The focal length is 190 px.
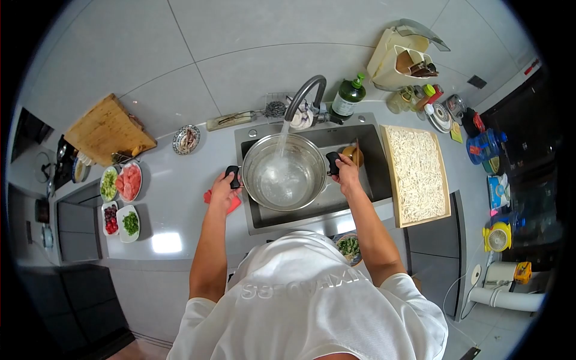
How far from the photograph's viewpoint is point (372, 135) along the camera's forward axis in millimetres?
800

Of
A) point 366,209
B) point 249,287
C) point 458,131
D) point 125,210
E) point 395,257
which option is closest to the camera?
point 249,287

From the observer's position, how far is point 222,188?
1.665ft

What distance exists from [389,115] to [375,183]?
478mm

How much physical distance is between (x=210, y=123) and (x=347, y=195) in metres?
0.632

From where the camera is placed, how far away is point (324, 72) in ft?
1.944

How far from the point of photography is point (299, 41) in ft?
1.395

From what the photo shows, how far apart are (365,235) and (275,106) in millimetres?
522

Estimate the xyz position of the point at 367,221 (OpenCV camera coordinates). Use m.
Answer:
(0.215, 0.106, 0.447)

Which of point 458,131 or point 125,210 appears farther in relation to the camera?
point 458,131

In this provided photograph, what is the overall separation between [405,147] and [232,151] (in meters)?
0.800

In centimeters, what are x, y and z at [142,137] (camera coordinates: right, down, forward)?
(-60.8, -18.6, 58.1)

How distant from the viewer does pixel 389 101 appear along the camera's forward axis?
2.607 feet

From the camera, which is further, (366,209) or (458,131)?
(458,131)

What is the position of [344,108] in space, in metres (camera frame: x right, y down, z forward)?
(0.235, -0.296, 0.681)

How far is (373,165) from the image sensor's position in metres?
0.840

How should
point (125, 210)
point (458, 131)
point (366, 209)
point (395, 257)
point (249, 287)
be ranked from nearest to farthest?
point (249, 287)
point (395, 257)
point (366, 209)
point (125, 210)
point (458, 131)

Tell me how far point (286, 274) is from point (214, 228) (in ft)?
0.727

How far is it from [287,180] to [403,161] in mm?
552

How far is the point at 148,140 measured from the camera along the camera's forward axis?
24.41 inches

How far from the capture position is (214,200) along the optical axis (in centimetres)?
48.1

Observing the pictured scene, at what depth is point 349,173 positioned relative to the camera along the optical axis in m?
0.514
